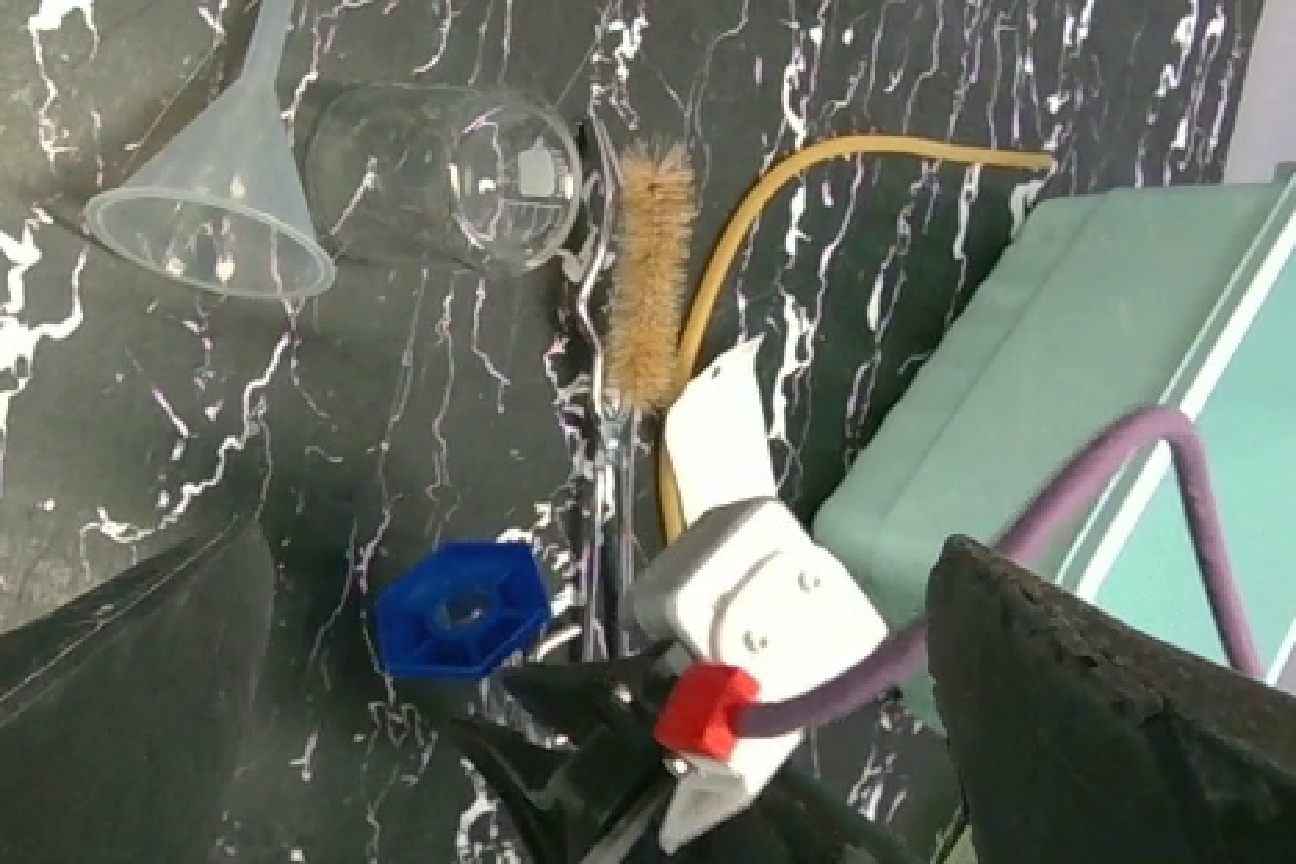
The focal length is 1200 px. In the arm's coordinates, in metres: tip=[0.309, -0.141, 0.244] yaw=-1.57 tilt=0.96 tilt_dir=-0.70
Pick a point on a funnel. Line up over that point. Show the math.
Funnel: at (242, 175)
Where the gripper would land: (10, 342)
Offset right in the picture ≈ 0.046 m
Offset up in the picture ≈ 0.043 m
Picture right, in the arm's axes = (cos(yaw), sin(yaw)) = (cos(-1.57), sin(-1.57)) = (0.001, -1.000)
Picture up, in the arm's axes = (-sin(yaw), cos(yaw)) = (1.000, 0.001)
Move = offset right * picture right + offset up * picture up = 0.046 * (0.001, -1.000) + 0.043 * (1.000, 0.001) = (0.043, -0.046) m
Target = tip + move = (0.309, -0.141) + (0.043, -0.046) = (0.352, -0.187) m
Distance to move = sqrt(0.043^2 + (-0.046)^2) = 0.063 m
Lined up before moving (within 0.02 m)? 0.063 >= 0.02, so no
